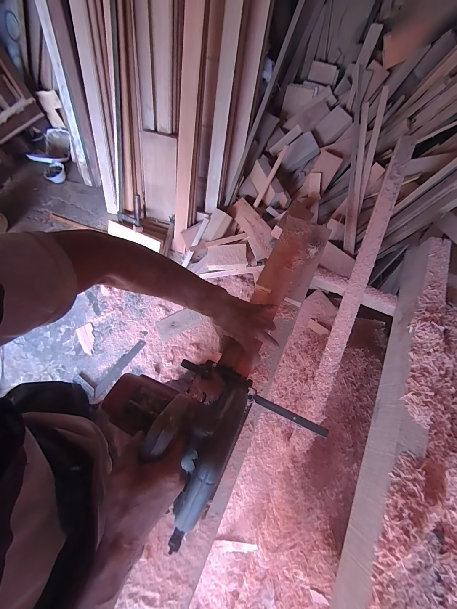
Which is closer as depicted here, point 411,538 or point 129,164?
point 411,538

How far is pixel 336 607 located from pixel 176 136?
1.680 m

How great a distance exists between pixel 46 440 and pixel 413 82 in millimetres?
1960

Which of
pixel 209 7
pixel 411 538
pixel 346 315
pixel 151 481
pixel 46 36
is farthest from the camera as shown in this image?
pixel 46 36

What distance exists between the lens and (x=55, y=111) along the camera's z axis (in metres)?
1.593

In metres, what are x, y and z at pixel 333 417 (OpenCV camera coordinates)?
(0.379, 0.407, 0.926)

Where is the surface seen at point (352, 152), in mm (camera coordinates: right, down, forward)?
(661, -806, 1362)

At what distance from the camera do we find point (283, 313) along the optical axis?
711mm

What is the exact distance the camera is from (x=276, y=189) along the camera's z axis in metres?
1.367

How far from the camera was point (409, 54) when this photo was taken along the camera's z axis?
4.040ft

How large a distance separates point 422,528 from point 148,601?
535 millimetres

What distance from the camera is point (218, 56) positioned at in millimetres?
1143

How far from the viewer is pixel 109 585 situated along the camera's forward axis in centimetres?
25.9

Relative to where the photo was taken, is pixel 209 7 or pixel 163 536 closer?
pixel 163 536

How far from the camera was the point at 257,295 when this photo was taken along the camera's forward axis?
2.380 ft

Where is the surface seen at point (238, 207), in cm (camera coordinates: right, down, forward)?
(5.5, -53.8, 142.9)

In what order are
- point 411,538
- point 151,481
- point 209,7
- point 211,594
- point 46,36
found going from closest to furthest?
point 151,481
point 411,538
point 211,594
point 209,7
point 46,36

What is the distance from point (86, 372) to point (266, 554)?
1048 millimetres

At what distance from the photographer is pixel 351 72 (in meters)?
1.472

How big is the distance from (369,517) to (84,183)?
2.063m

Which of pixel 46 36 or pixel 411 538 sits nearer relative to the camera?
pixel 411 538

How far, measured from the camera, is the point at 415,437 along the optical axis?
0.571 meters

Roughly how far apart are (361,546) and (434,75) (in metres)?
1.716
